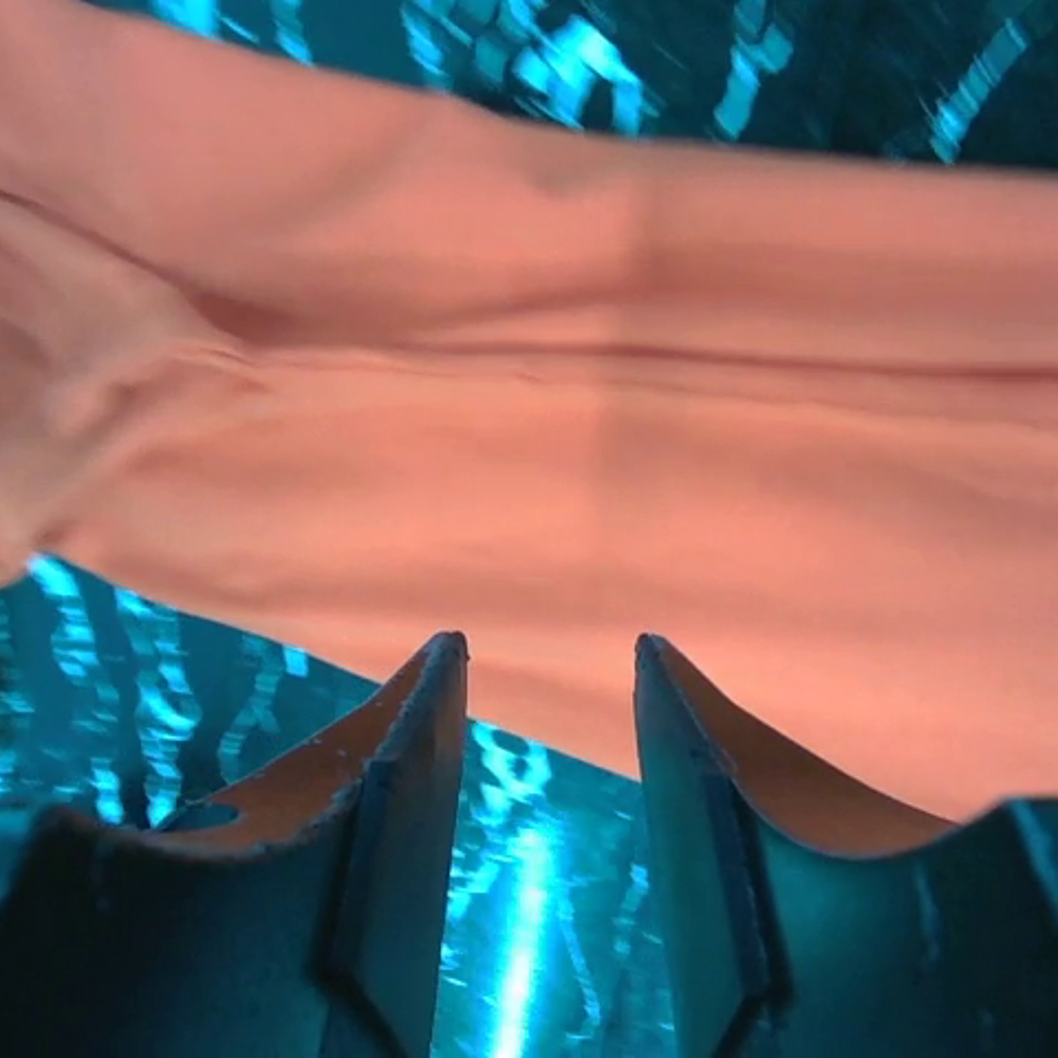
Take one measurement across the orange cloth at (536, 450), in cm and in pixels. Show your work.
Real span ≈ 17.7 cm
Edge pixels: (491, 719), (589, 137)
Span in the image = sqrt((589 - 491)^2 + (719 - 137)^2) = 590 px
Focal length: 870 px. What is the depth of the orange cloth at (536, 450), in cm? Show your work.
Depth = focal length * real span / span in the image = 870 * 17.7 / 590 = 26.1 cm
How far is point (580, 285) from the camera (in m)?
0.230
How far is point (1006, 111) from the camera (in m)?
0.184
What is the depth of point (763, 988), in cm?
6.2
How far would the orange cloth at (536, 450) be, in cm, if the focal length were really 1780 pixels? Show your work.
Depth = focal length * real span / span in the image = 1780 * 17.7 / 590 = 53.4 cm
